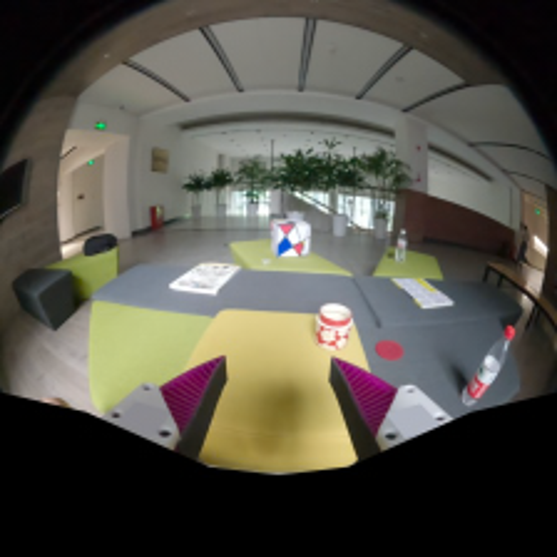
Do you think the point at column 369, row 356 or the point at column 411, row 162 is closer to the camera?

The point at column 369, row 356.

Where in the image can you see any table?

column 274, row 411

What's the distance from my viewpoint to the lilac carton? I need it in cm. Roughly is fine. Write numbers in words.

Lilac carton not visible.

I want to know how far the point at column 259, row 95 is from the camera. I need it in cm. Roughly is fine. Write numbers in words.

Three hundred thirty-one centimetres.

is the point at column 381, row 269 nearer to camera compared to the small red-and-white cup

Nope.

